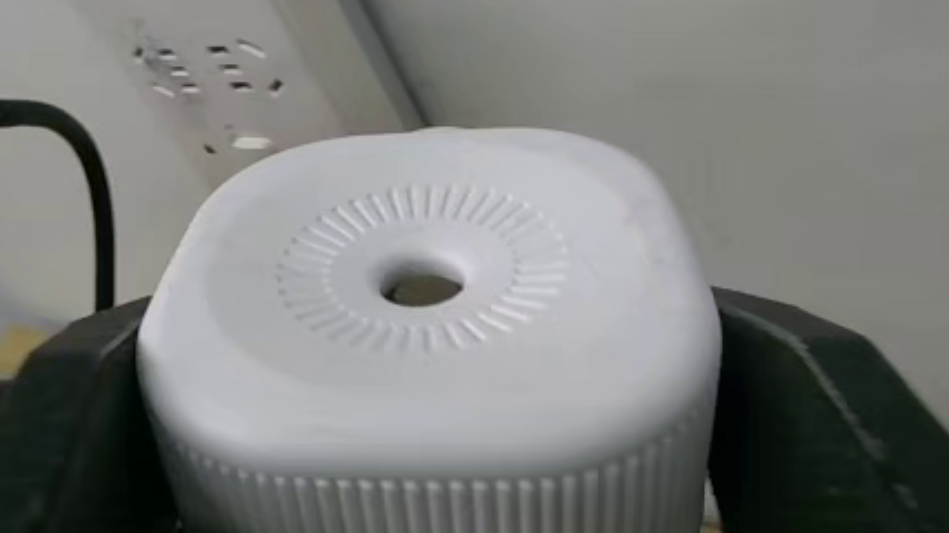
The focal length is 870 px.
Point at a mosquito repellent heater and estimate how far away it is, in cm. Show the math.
Position in the image: (430, 349)
Endpoints: (156, 425), (710, 425)
Apparent span = 710 - 156 = 554 px
Real span ≈ 4.9 cm
Distance = focal length × real span / apparent span = 870 × 4.9 / 554 = 7.7 cm
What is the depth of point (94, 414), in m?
0.073
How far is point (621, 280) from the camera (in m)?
0.083
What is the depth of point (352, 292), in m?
0.087
